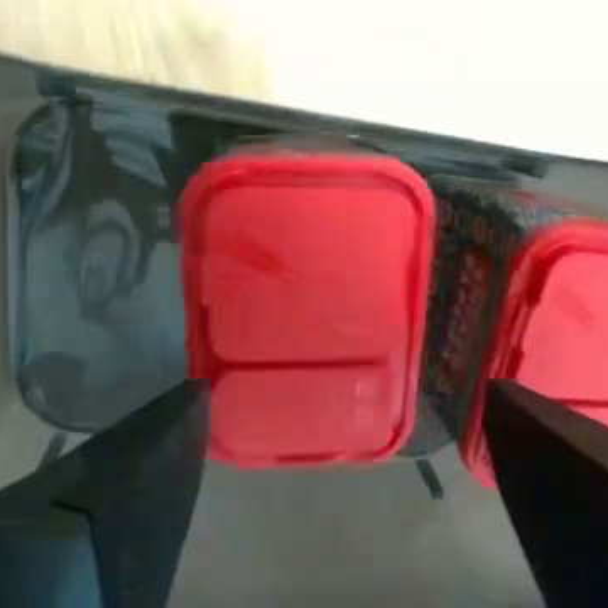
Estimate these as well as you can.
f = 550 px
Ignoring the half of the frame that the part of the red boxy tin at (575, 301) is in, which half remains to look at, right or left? left
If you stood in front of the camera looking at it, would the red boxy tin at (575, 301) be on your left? yes
